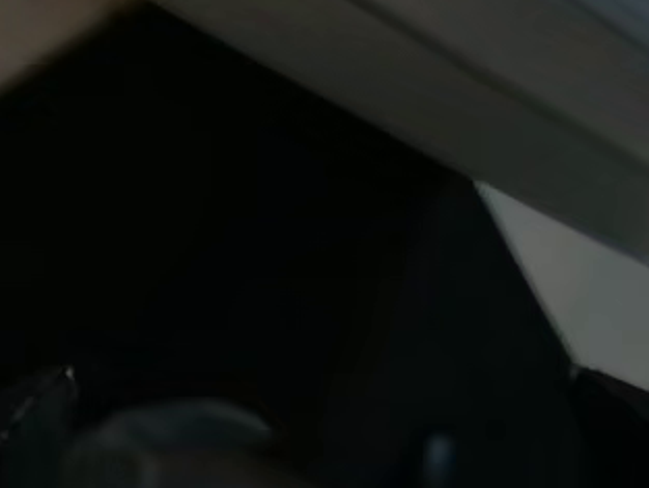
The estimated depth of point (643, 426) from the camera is 4 inches.
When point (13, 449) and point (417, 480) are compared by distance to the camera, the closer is point (13, 449).
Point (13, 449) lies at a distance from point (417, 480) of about 26 inches.
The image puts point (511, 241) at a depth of 32 inches.
